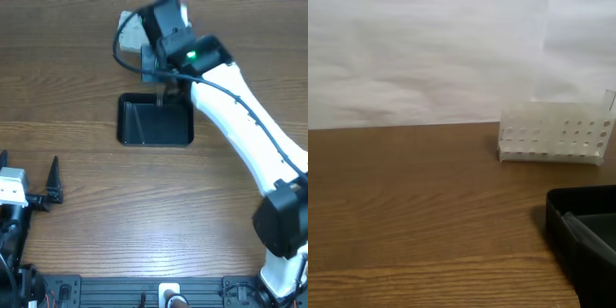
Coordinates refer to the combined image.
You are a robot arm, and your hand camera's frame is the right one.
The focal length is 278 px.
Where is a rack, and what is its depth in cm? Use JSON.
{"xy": [555, 132], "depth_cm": 47.7}
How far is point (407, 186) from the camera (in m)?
0.430
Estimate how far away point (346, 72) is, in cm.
56.9
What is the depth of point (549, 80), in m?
0.617
